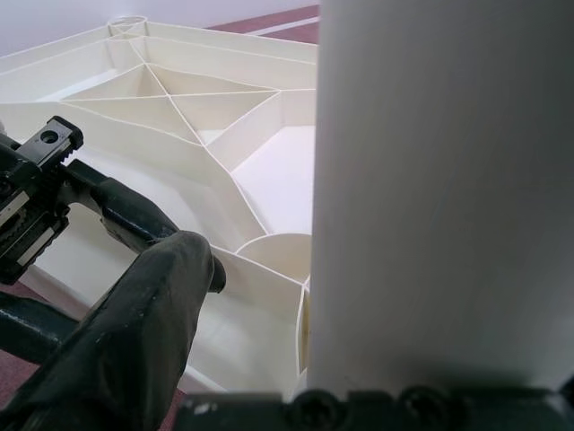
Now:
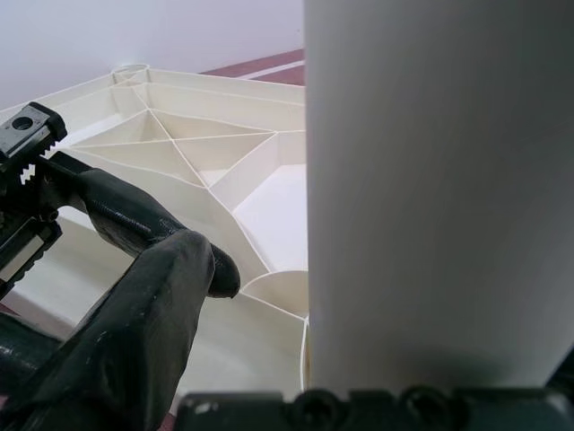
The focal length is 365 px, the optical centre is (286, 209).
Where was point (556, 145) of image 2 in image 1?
out of view
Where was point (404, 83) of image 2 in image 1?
out of view
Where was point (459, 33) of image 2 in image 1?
out of view
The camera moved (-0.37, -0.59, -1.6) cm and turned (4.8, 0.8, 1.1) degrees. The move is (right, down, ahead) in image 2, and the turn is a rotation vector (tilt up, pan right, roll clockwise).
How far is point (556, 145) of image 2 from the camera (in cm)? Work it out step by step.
Match in image 1: out of view, so can't triangulate
Estimated depth ≈ 4.9 cm
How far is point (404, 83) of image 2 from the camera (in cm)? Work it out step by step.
Match in image 1: out of view, so can't triangulate
Estimated depth ≈ 5.2 cm
